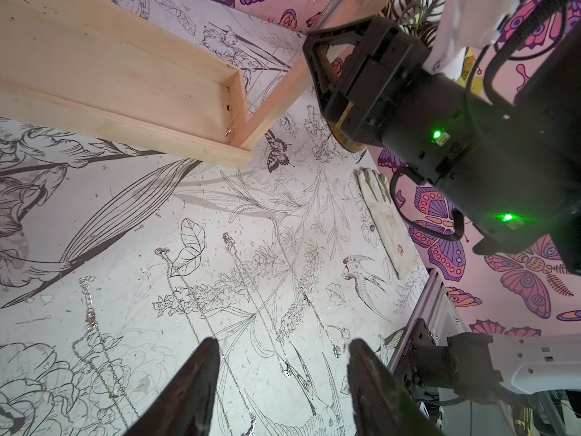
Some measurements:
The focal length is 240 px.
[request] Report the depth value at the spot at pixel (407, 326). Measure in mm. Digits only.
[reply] 523
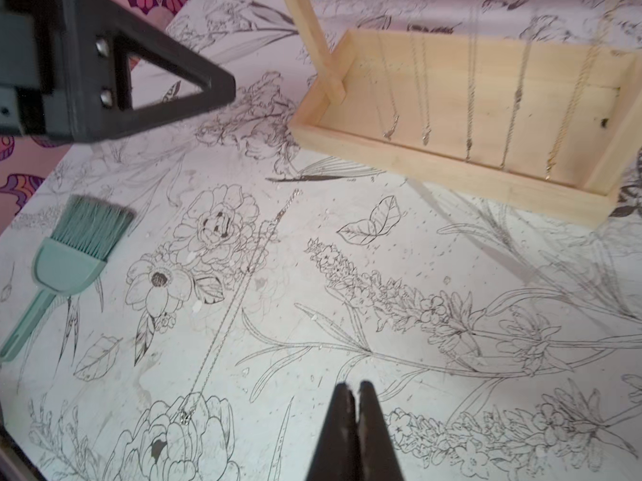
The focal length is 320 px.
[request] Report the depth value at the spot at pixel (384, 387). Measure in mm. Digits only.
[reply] 257
